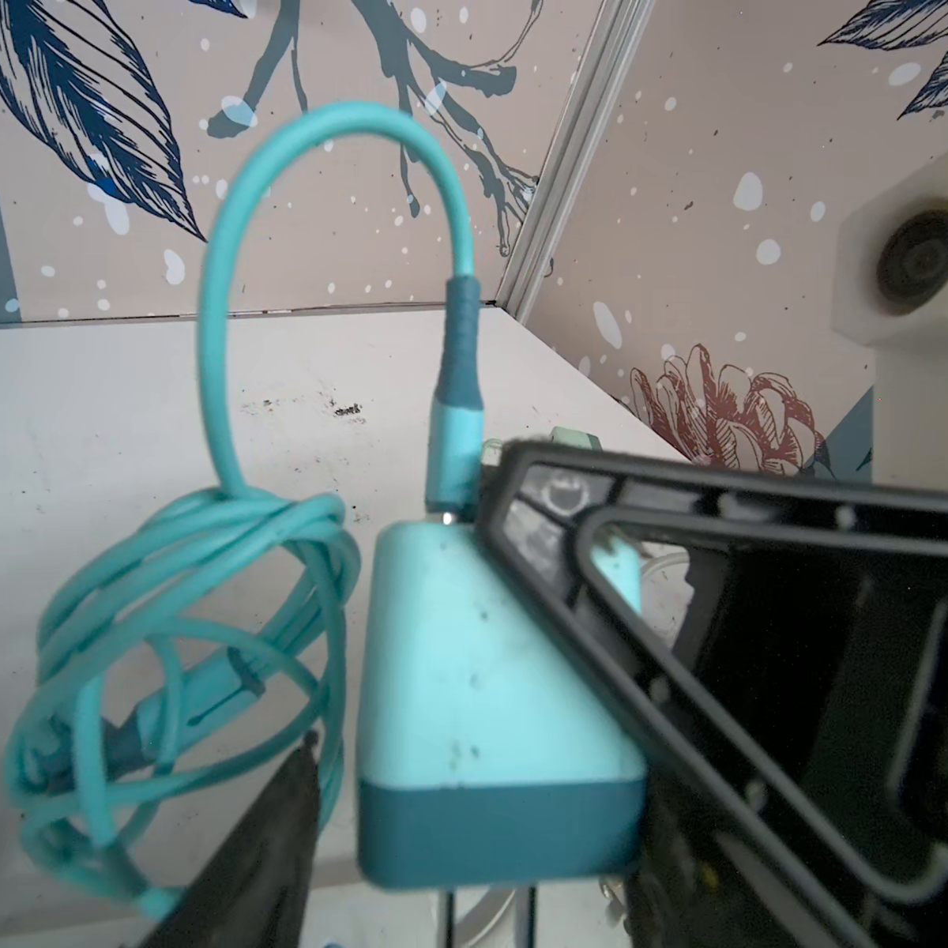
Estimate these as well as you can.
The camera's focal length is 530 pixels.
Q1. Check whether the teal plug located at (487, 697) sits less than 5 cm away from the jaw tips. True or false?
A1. True.

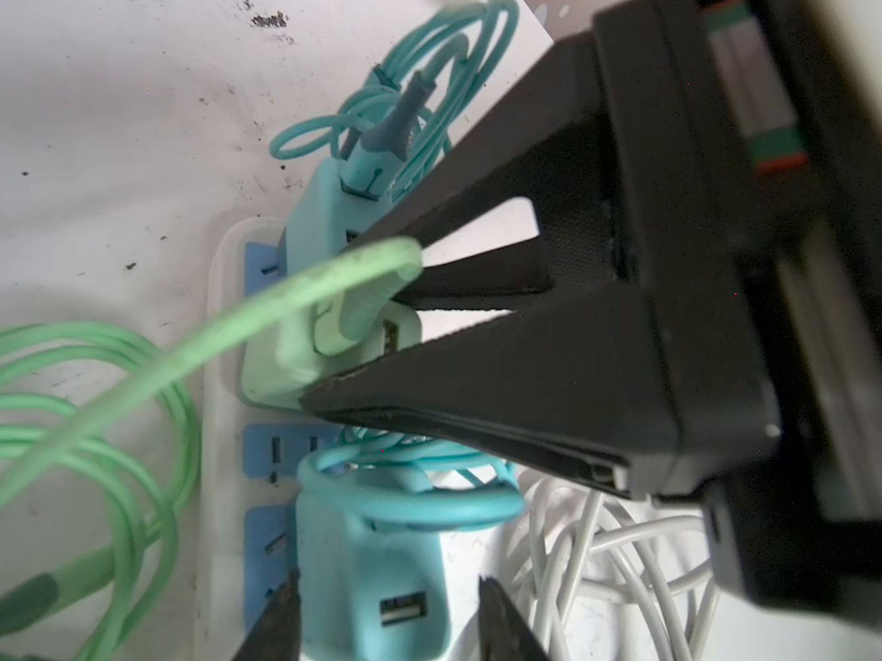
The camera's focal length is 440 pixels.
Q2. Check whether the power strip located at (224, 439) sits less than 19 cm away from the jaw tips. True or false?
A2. True.

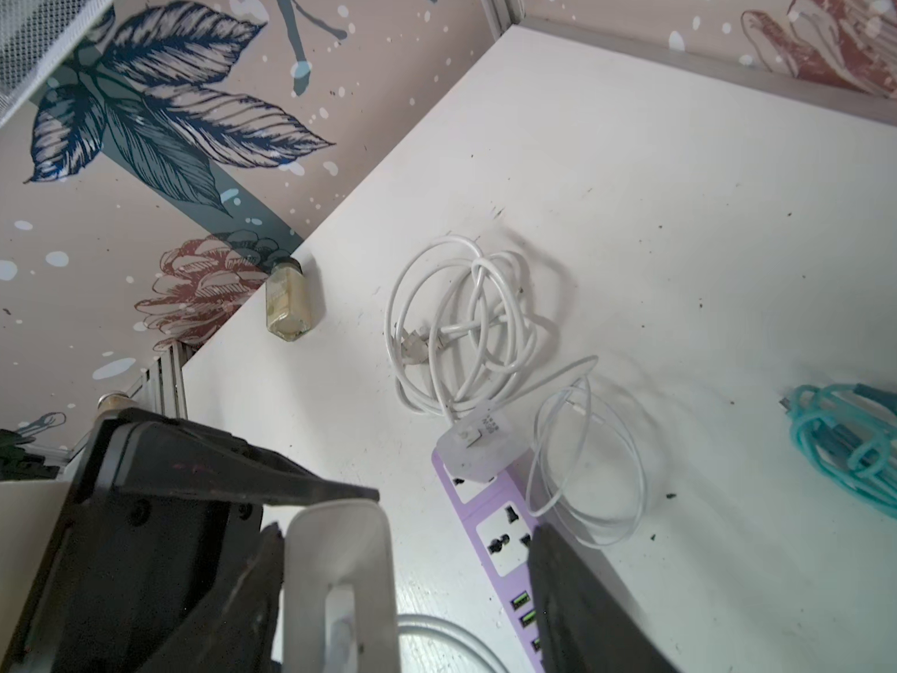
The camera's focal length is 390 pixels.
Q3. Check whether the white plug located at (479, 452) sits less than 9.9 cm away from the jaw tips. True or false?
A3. False.

